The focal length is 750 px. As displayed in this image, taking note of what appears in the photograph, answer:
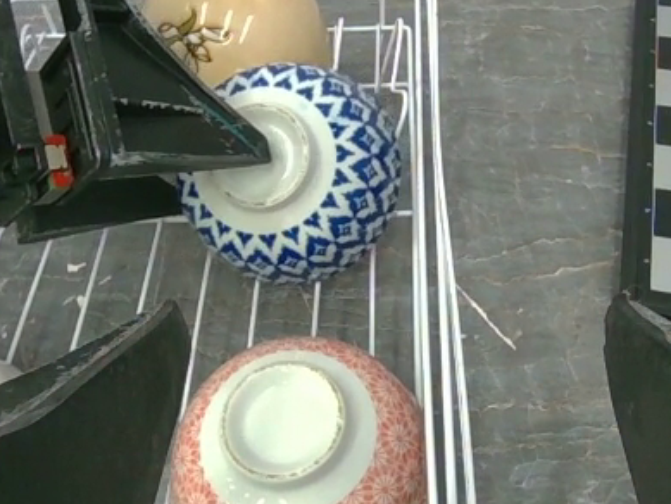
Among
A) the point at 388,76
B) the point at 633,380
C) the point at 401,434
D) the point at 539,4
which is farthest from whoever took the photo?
the point at 539,4

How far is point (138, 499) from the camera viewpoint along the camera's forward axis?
0.413 ft

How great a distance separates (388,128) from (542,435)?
0.556ft

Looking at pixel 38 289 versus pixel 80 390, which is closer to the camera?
pixel 80 390

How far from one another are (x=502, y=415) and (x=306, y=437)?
12.4cm

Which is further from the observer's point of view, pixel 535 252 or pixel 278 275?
pixel 535 252

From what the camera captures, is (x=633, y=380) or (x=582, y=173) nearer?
(x=633, y=380)

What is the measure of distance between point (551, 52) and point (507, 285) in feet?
0.676

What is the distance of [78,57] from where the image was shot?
0.884 ft

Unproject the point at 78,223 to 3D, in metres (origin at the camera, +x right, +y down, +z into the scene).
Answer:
(-0.122, -0.014, 0.367)

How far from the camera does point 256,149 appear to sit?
1.070ft

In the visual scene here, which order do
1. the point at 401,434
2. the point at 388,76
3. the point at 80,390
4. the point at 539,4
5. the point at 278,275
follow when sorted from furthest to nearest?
1. the point at 539,4
2. the point at 388,76
3. the point at 278,275
4. the point at 401,434
5. the point at 80,390

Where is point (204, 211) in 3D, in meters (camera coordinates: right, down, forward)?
(-0.060, -0.019, 0.356)

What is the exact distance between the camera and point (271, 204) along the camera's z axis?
0.338 metres

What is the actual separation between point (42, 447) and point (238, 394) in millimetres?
204

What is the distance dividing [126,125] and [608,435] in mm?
259

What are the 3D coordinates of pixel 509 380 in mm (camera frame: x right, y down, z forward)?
(89, 65, 374)

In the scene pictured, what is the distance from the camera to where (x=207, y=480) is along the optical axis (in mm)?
291

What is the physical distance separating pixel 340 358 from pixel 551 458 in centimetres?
11.9

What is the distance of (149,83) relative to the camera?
0.300 meters

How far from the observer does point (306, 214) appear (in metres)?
0.345

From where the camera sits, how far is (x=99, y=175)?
10.97 inches

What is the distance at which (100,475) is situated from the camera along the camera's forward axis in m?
0.110
